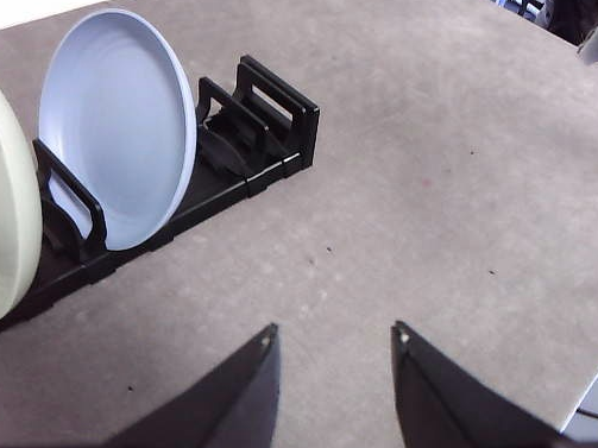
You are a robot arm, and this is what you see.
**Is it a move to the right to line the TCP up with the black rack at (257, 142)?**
No.

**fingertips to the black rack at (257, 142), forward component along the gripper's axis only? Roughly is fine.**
About 42 cm.

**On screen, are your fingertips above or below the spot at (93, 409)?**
Above.

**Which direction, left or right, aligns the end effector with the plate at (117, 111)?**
Left.

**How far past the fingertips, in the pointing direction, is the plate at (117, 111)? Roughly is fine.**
About 37 cm.

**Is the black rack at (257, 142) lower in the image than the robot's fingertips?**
No.

